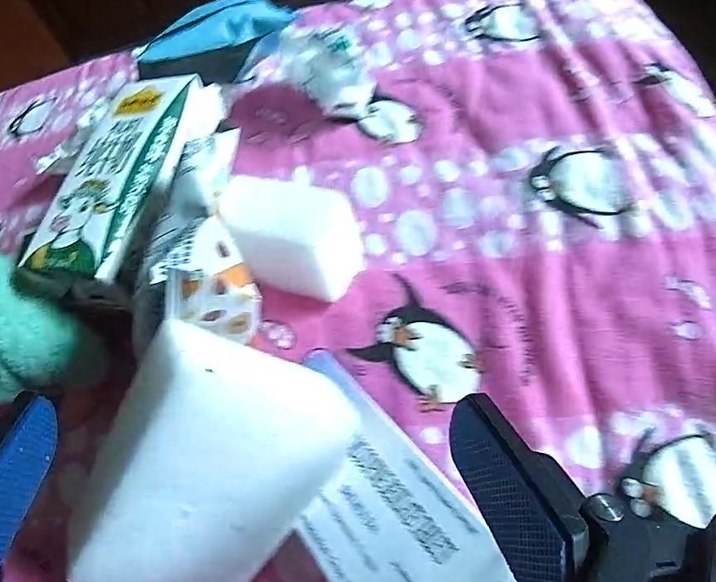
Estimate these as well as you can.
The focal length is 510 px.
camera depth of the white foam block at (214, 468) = 0.12 m
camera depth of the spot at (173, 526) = 0.12 m
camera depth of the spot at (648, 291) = 0.20 m
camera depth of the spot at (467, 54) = 0.29 m
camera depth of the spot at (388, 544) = 0.13 m
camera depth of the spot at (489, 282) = 0.22 m
